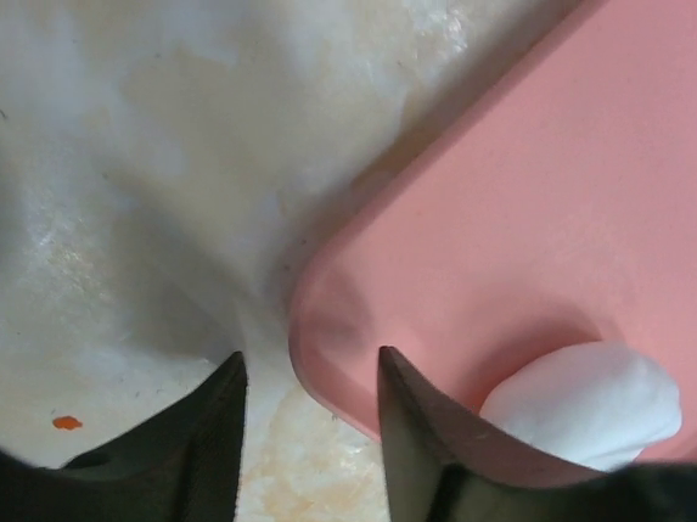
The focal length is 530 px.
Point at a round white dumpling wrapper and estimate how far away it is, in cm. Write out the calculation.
Position in the image: (588, 404)
Endpoints: (523, 368), (664, 438)
Size in the image = sqrt((664 - 523)**2 + (438 - 368)**2) = 157 px
Physical size ~ 4.8 cm
Distance from the camera = focal length * physical size / size in the image = 530 * 4.8 / 157 = 16.2 cm
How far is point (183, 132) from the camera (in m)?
0.117
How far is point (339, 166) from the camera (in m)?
0.131
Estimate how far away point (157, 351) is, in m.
0.143
